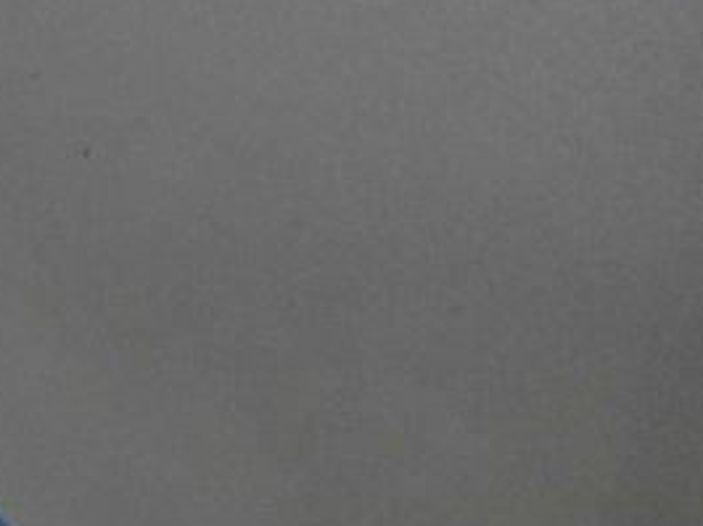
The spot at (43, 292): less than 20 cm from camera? no
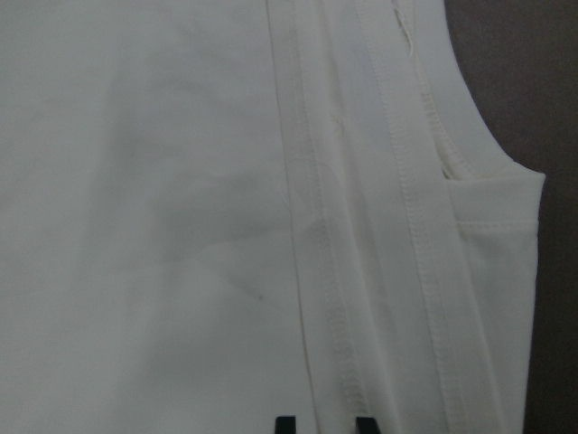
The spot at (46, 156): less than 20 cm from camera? no
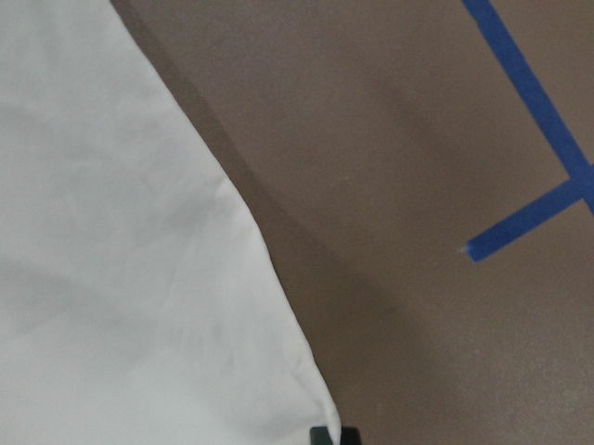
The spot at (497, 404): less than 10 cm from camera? no
